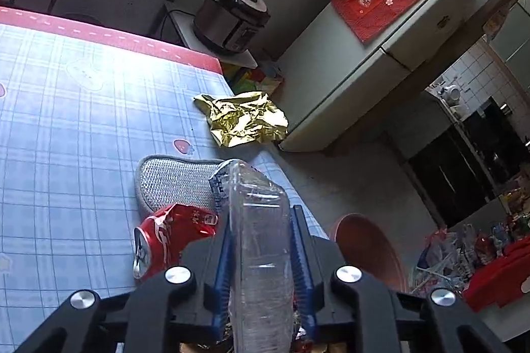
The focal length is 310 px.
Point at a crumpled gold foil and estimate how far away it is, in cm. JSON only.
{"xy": [243, 120], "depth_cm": 50.4}
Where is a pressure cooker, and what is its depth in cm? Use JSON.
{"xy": [233, 18], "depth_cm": 115.0}
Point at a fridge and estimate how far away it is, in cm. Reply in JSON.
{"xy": [367, 69], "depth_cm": 148.8}
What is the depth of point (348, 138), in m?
2.129
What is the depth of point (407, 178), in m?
3.092
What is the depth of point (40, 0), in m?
0.960
